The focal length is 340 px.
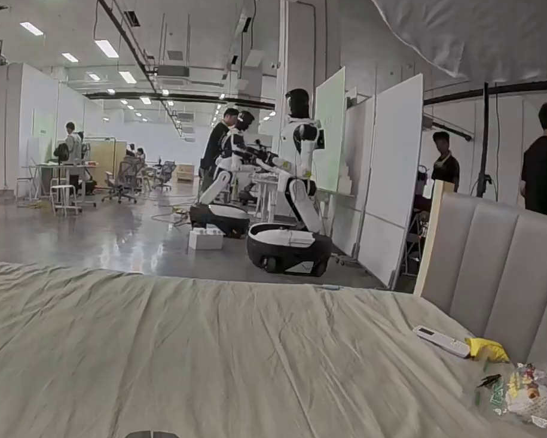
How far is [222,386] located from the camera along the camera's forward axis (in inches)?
17.56

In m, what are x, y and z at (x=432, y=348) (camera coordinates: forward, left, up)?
(0.701, -0.378, -0.260)

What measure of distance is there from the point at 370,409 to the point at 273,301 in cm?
41.9

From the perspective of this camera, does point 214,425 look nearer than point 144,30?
Yes

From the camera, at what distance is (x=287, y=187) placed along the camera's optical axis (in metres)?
2.953

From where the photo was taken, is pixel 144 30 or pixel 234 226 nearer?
pixel 234 226

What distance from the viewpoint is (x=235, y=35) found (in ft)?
23.376

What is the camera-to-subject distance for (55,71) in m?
6.286

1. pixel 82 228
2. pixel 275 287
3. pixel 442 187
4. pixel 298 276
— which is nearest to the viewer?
pixel 275 287

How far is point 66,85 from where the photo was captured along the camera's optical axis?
245.86 inches

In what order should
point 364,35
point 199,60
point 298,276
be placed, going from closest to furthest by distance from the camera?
point 298,276, point 364,35, point 199,60

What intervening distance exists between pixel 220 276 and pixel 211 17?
6447 millimetres

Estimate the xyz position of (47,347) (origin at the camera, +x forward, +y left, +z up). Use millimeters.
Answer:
(427, 354, -200)

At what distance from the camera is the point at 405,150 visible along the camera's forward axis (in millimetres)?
2783

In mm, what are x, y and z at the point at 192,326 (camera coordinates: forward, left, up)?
(620, 152, -207)

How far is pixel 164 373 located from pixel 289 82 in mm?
6122

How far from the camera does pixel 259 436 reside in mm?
358

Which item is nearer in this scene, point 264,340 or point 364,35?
point 264,340

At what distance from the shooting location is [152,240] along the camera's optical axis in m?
3.559

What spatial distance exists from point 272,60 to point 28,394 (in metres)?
7.701

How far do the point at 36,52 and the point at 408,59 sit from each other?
25.934 feet

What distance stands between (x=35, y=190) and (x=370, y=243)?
20.286ft

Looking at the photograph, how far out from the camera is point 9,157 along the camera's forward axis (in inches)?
210.40
